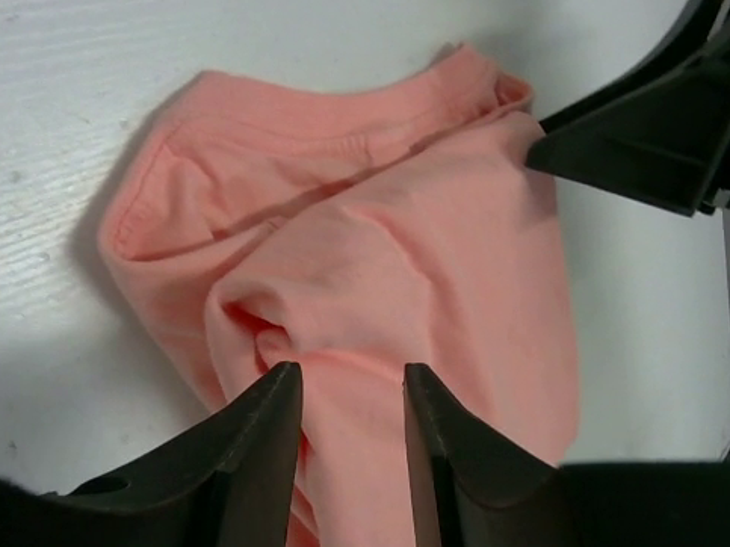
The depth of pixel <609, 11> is 0.432 m.
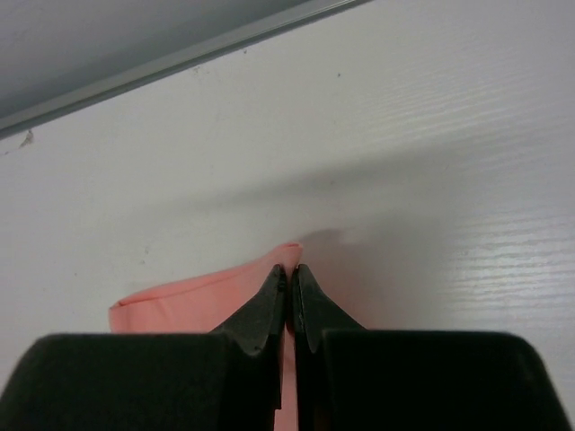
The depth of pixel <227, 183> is 0.224 m.
